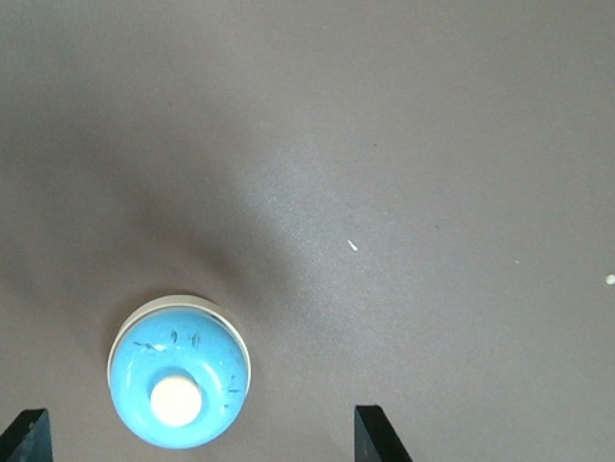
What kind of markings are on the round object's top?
Small dark marks near the edge
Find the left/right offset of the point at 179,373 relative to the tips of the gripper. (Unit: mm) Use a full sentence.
For the fingers to line up with the point at 179,373, the hand should shift 11 millimeters left.
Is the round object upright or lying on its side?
It is upright, with its knob pointing up toward the camera.
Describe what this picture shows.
A round blue object with a white knob and a cream rim sits on a plain grey-brown surface, with two dark gripper fingertips at the bottom edge.
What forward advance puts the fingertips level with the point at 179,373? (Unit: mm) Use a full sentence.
Along the gripper's pointing direction, the point at 179,373 lies ahead of the fingertips by 37 millimeters.
